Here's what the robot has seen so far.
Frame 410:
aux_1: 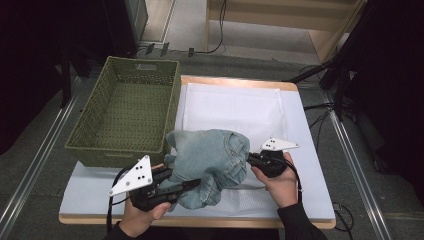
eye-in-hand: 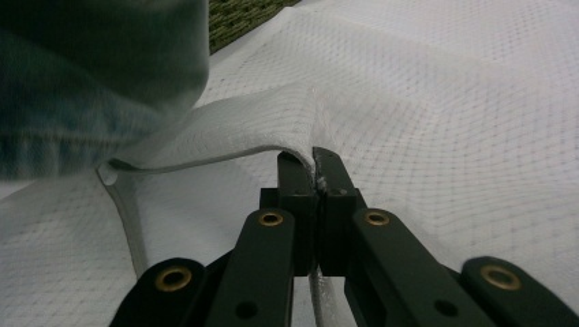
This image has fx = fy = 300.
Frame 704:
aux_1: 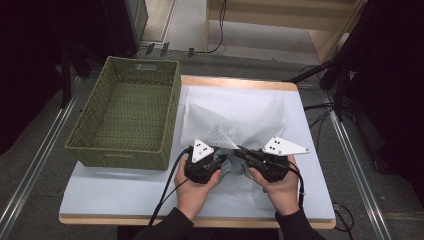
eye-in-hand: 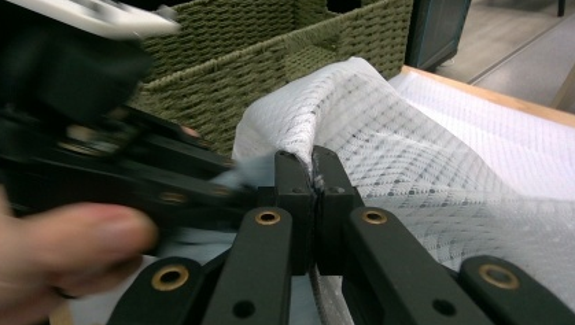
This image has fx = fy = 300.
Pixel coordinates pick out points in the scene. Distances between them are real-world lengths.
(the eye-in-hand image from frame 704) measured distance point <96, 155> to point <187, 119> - 165 mm.
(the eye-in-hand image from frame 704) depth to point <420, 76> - 443 mm.
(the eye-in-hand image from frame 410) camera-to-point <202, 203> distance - 177 mm.
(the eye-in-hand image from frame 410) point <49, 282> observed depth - 171 mm.
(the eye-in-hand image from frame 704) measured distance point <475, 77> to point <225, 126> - 1794 mm.
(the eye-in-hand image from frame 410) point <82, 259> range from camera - 175 mm.
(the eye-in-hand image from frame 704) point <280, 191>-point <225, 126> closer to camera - Point <280, 191>.
